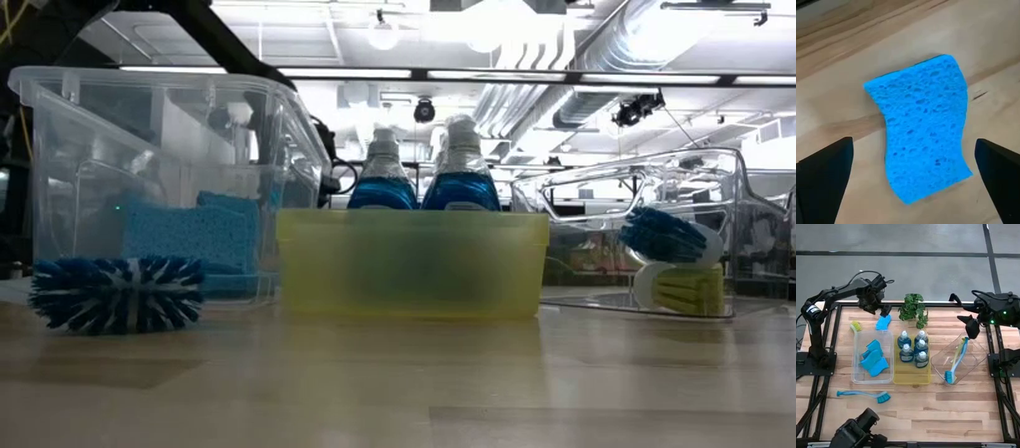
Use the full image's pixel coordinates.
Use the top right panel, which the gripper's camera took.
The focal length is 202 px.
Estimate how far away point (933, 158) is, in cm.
15.4
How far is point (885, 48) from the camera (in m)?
0.14
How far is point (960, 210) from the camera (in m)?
0.20
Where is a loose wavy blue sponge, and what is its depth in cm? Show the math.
Location: (924, 124)
Edges: (886, 139), (965, 119)
Size in the image = sqrt((965 - 886)^2 + (139 - 119)^2) = 81 px
Actual size: about 6.1 cm
Distance from the camera = focal length * actual size / size in the image = 202 * 6.1 / 81 = 15.2 cm
